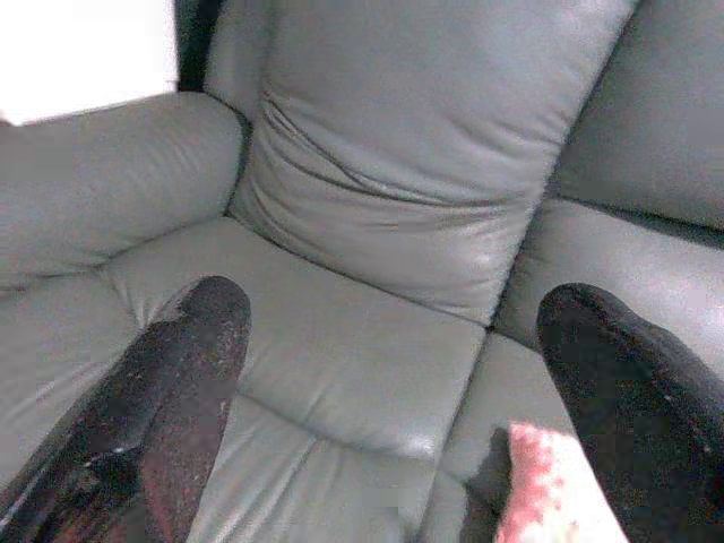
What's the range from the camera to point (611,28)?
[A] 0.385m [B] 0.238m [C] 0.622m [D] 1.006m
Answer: [C] 0.622m
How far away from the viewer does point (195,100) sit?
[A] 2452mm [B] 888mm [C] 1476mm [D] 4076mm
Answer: [B] 888mm
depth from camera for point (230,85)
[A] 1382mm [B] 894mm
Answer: [B] 894mm
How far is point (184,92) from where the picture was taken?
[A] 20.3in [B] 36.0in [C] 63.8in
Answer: [B] 36.0in
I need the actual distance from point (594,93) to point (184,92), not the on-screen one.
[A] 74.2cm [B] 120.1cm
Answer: [A] 74.2cm
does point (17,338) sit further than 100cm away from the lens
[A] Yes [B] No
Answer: [B] No
